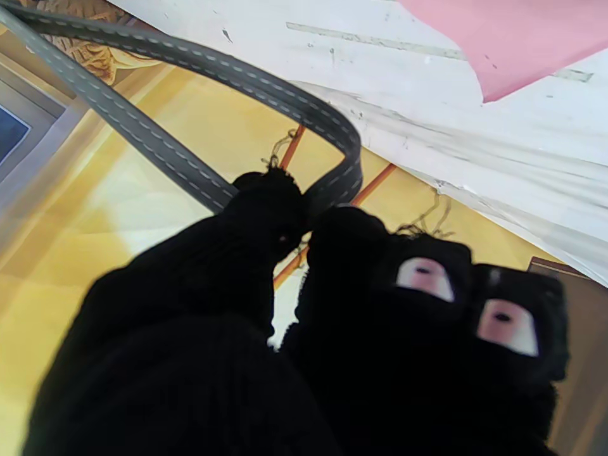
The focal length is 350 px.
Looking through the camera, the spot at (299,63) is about 403 millimetres away.
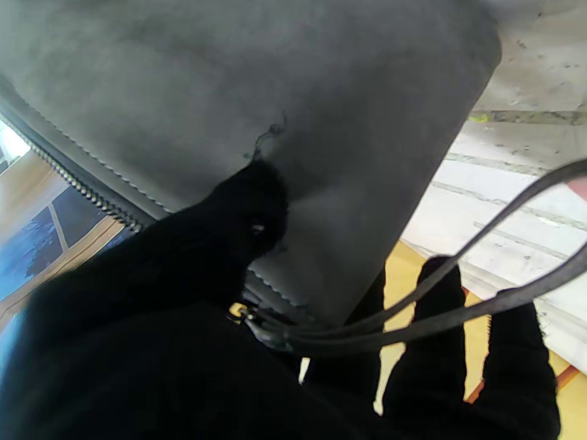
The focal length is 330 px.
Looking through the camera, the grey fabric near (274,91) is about 121 millimetres away.
